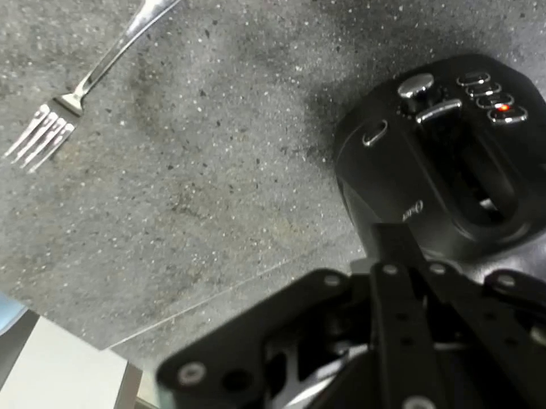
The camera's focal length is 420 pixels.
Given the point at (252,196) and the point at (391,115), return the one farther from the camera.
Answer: point at (252,196)
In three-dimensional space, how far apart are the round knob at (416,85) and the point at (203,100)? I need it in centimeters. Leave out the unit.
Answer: 15.6
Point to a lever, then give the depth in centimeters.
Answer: (438,111), 25.8 cm
